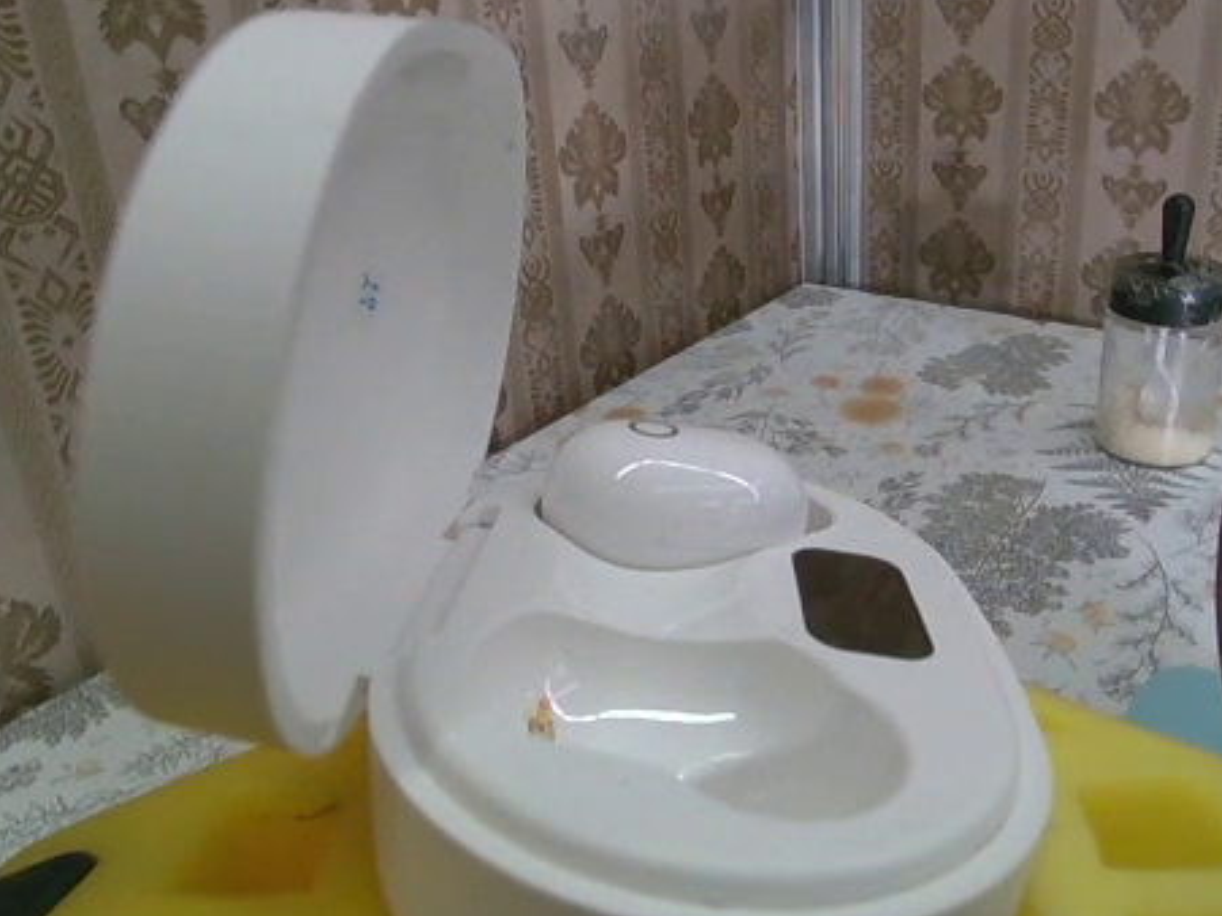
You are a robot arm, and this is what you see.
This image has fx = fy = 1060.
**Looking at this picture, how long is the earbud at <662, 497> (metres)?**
0.020m

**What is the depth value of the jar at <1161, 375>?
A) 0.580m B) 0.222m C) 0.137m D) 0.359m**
A) 0.580m

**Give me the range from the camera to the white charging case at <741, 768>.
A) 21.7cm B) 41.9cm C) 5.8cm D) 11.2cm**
C) 5.8cm

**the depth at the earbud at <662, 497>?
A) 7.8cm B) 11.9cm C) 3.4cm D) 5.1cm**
A) 7.8cm

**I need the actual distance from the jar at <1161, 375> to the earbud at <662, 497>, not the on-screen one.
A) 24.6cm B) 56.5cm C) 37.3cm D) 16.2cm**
B) 56.5cm

